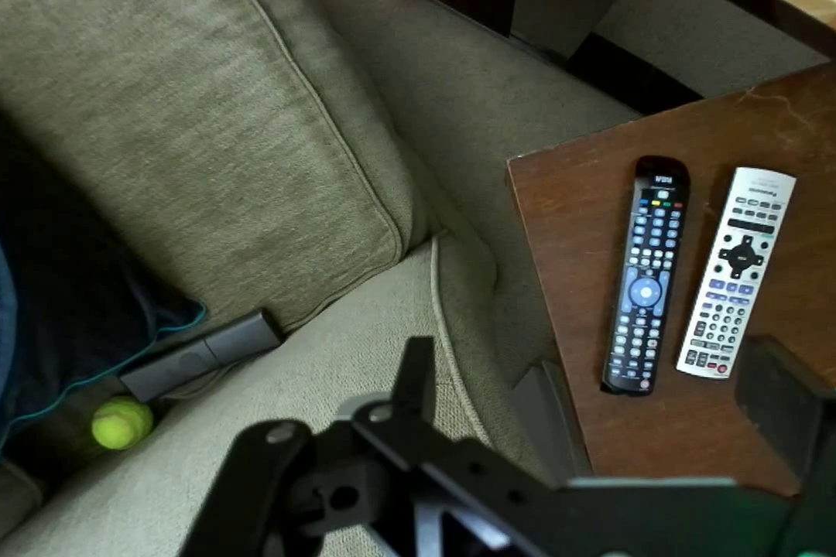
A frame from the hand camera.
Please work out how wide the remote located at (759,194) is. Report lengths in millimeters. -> About 50 millimeters, judging by the image.
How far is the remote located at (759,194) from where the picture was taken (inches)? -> About 18.9 inches from the camera.
